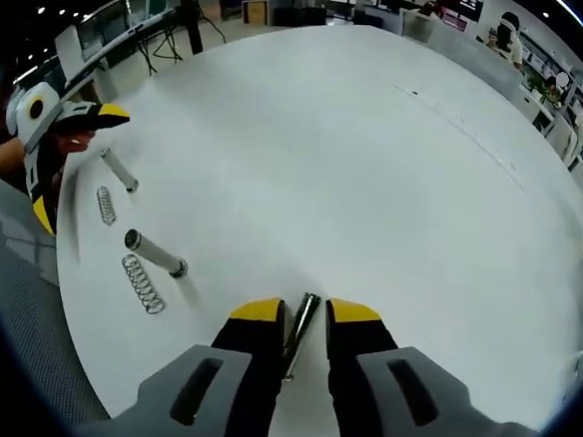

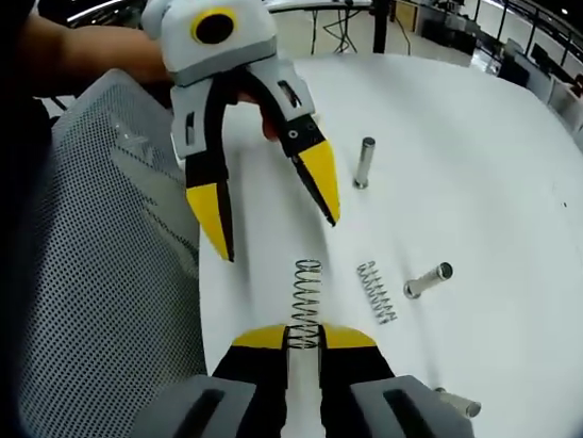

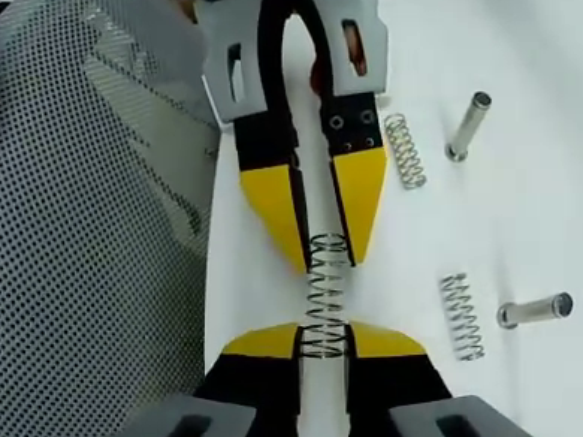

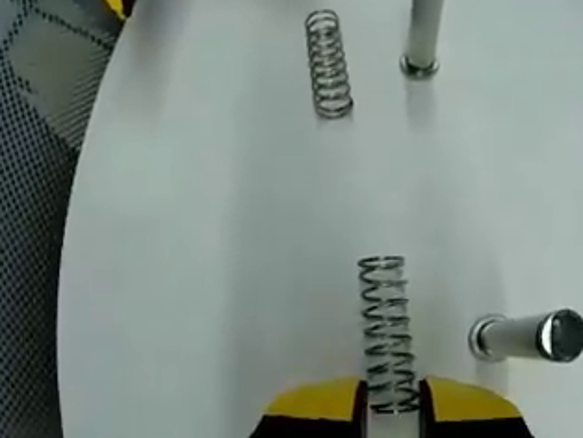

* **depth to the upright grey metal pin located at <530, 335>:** 7 centimetres
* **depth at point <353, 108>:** 15 centimetres
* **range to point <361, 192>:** 14 centimetres
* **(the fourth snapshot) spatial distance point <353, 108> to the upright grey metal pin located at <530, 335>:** 11 centimetres
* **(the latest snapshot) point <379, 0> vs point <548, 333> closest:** point <548, 333>
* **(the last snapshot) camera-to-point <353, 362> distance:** 12 centimetres
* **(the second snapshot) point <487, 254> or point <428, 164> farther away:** point <428, 164>
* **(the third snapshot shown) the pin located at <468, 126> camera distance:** 16 centimetres
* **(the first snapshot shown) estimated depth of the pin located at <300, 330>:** 11 centimetres
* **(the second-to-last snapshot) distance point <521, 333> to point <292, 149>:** 17 centimetres
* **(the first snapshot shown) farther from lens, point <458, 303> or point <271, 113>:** point <271, 113>
